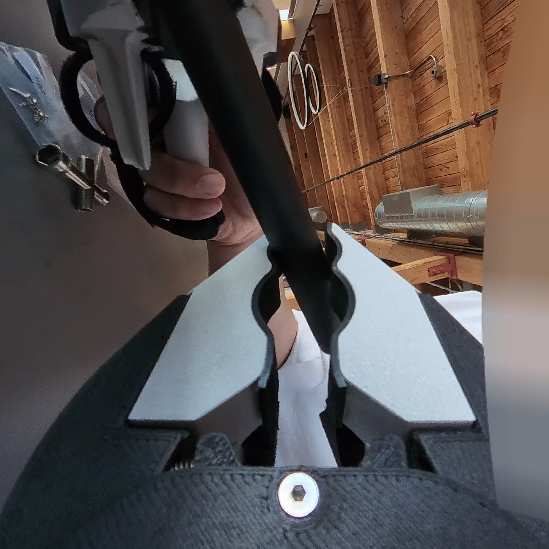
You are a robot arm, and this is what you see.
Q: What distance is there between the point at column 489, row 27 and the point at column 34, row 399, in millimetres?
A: 3687
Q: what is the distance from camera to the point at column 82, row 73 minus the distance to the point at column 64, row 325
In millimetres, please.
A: 53
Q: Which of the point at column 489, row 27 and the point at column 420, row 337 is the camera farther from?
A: point at column 489, row 27
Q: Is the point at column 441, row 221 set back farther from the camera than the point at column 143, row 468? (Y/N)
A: Y
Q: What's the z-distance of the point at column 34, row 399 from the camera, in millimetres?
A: 114
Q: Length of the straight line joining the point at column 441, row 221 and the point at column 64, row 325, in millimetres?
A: 2999
